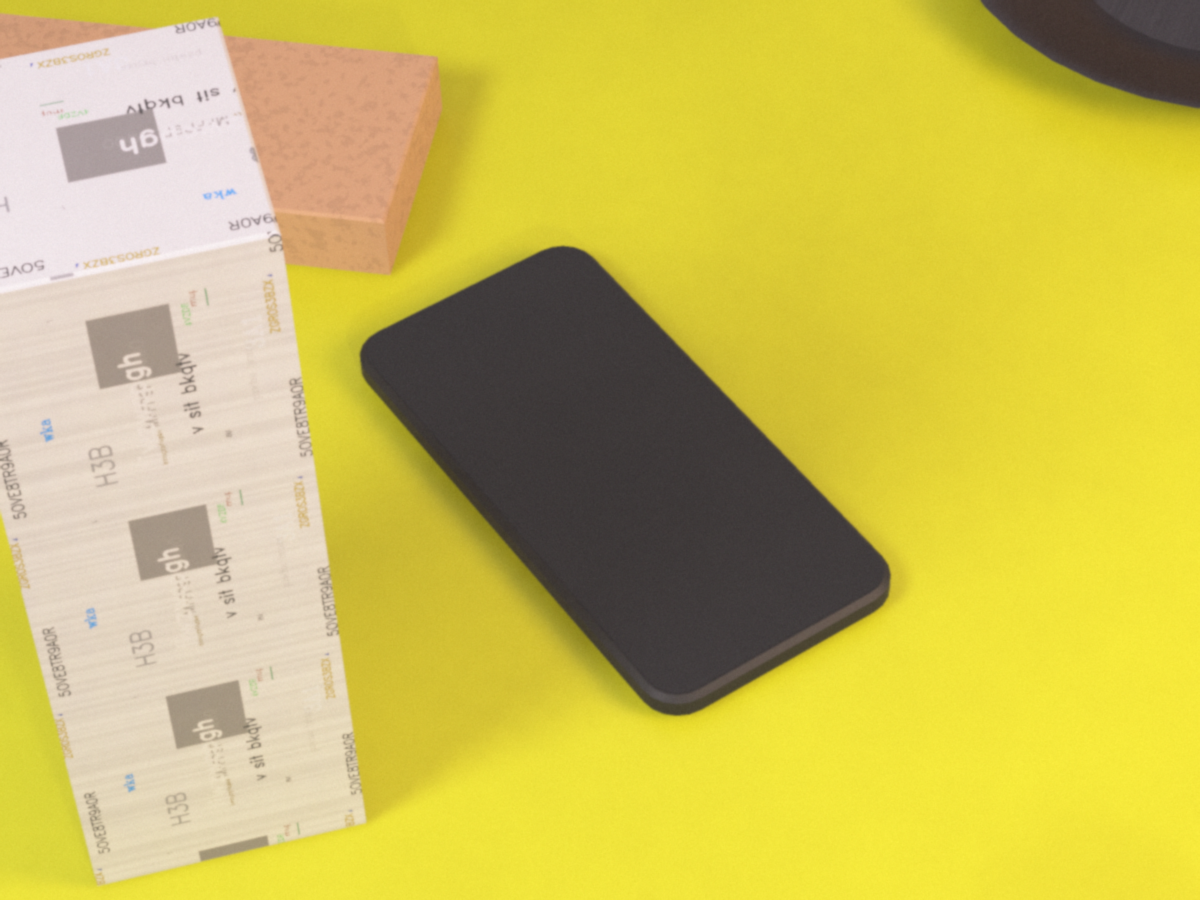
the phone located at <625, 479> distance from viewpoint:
85.2 cm
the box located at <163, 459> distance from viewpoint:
67.9 cm
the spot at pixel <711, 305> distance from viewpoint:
90.4 cm
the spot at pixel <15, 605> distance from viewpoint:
84.0 cm
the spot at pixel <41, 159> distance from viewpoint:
65.7 cm
